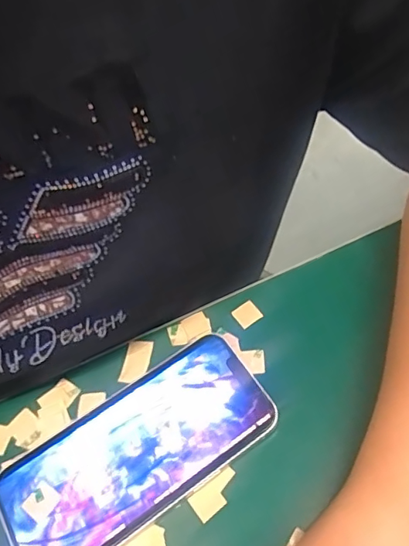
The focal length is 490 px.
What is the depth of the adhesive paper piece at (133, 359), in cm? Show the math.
Edges: (142, 340), (129, 383)
Actual span ≈ 2.8 cm
Span in the image = √((142 - 129)² + (383 - 340)²) = 45 px
Depth = focal length · actual span / span in the image = 490 · 2.8 / 45 = 30.5 cm
